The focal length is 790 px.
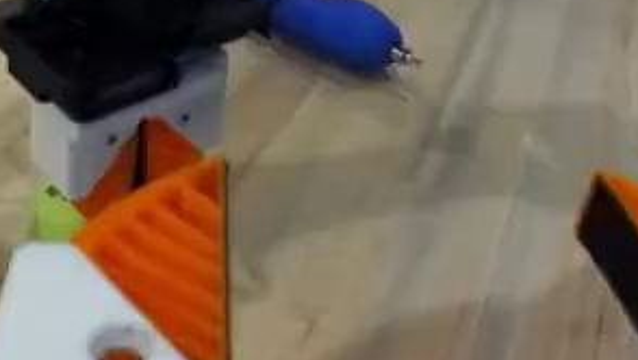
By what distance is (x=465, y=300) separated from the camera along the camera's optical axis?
40.3cm

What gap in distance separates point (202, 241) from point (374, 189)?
308mm

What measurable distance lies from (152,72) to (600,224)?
0.17 metres

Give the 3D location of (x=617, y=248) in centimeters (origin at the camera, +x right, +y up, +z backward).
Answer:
(6.7, -1.5, -19.0)

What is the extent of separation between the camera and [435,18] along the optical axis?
651 mm

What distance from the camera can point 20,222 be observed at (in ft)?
1.35

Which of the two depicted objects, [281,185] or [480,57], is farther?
[480,57]

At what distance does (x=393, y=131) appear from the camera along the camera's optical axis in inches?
20.31

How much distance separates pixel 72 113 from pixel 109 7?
0.04 meters

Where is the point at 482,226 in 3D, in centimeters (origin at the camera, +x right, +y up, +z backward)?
(8.8, -2.5, -45.0)

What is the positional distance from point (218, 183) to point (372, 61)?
38.7 centimetres

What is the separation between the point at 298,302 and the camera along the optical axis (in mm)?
388

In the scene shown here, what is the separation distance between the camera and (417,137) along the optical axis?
51.2cm

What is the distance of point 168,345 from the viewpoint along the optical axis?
0.13 m

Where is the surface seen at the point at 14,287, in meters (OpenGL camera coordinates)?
(-0.055, -0.019, -0.137)

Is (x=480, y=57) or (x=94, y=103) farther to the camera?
(x=480, y=57)

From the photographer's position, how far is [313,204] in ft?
1.48

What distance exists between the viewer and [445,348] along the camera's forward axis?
1.236 feet

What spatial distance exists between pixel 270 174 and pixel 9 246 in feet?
0.51

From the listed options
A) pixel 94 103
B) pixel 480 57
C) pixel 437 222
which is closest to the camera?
pixel 94 103

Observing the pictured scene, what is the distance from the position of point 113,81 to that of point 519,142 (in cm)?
31.1

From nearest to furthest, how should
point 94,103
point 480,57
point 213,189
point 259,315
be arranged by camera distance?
1. point 213,189
2. point 94,103
3. point 259,315
4. point 480,57

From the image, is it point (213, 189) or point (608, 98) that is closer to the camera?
point (213, 189)
